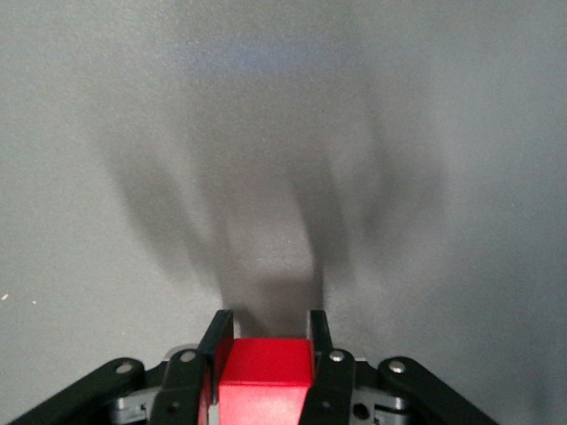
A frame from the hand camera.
<question>If you measured straight from the spot at <550, 409> to the red cube at <264, 382> with a ruler, what would you get?
1. 0.314 m
2. 0.574 m
3. 0.094 m
4. 0.172 m</question>
<answer>4</answer>
<question>If you measured straight from the spot at <331, 295> to the spot at <287, 39> with a ruler, what would you get?
1. 0.113 m
2. 0.176 m</question>
<answer>1</answer>
<question>If you measured straight from the spot at <476, 197> to the spot at <521, 186> with a ruler, what would you get?
1. 0.040 m
2. 0.021 m</question>
<answer>2</answer>
